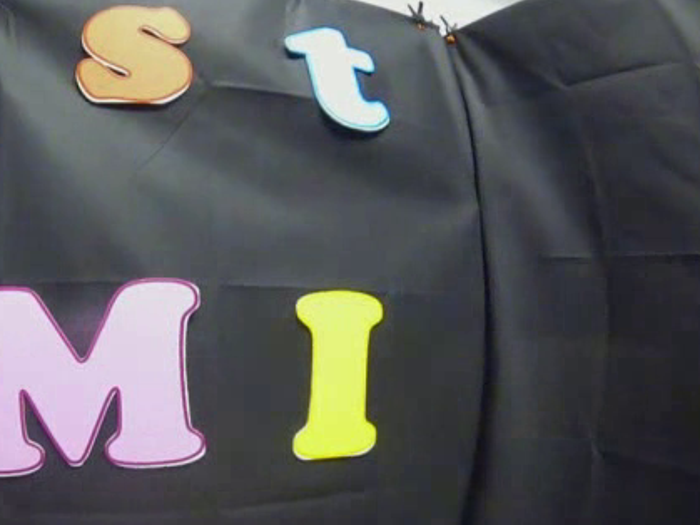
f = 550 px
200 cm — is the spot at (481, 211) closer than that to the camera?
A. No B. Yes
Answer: B
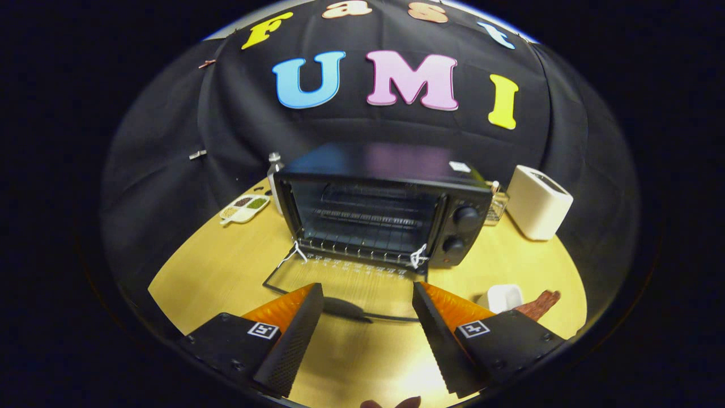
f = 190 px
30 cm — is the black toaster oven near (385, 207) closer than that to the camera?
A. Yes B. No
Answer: B
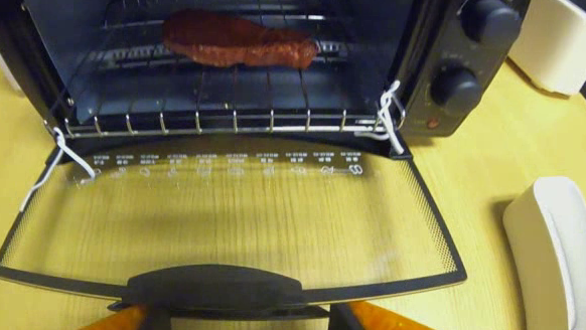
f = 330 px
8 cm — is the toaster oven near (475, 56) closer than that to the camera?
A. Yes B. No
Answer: B
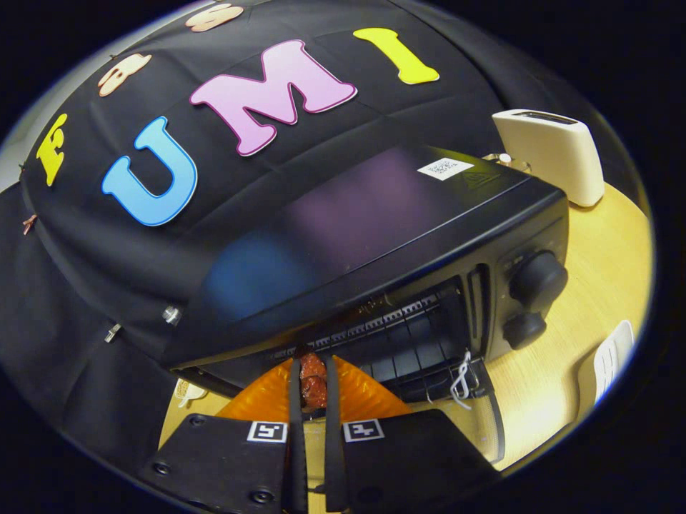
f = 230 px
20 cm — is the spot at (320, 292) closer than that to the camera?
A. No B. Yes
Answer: B
